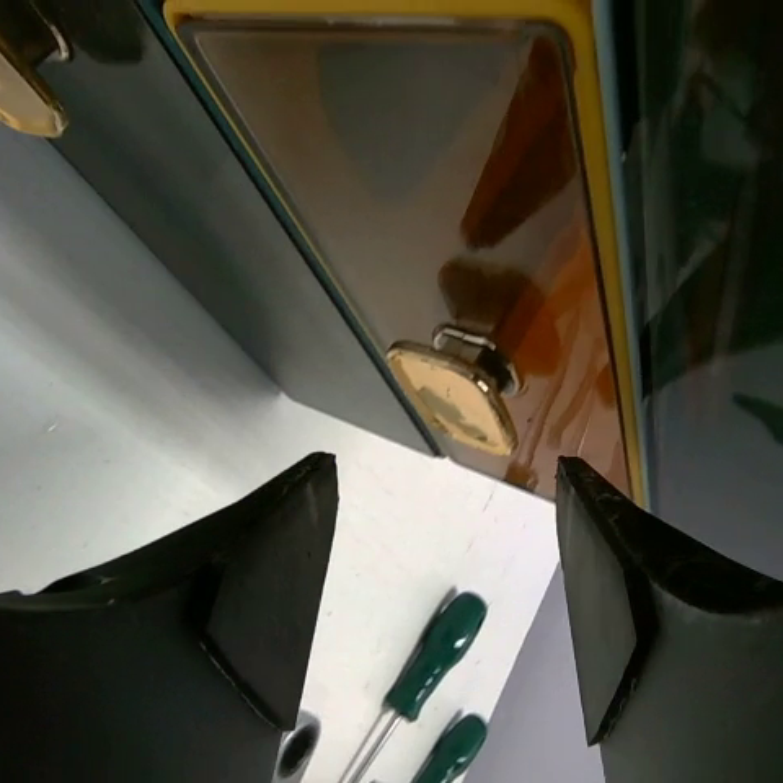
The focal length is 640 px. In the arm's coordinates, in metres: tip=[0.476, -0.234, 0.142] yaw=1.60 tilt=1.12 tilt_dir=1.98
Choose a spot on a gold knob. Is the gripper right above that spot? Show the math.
Gold knob: pixel (451, 395)
Where the gripper would land: (110, 360)
Gap right in the picture ≈ 0.009 m
Gap up in the picture ≈ 0.015 m (measured in the arm's xy plane; from this camera angle, the point appears below the landing spot)
Picture right, in the arm's axes = (cos(yaw), sin(yaw)) = (cos(1.60), sin(1.60)) = (-0.029, 1.000)
Picture up, in the arm's axes = (-sin(yaw), cos(yaw)) = (-1.000, -0.029)
Move = gap right × picture right + gap up × picture up = 0.009 × (-0.029, 1.000) + 0.015 × (-1.000, -0.029) = (-0.015, 0.009) m
New position = tip + move = (0.476, -0.234) + (-0.015, 0.009) = (0.461, -0.225) m
Length of the move = √((-0.015)² + 0.009²) = 0.017 m
Lined up (within 0.02 m)? 0.017 < 0.02, so yes
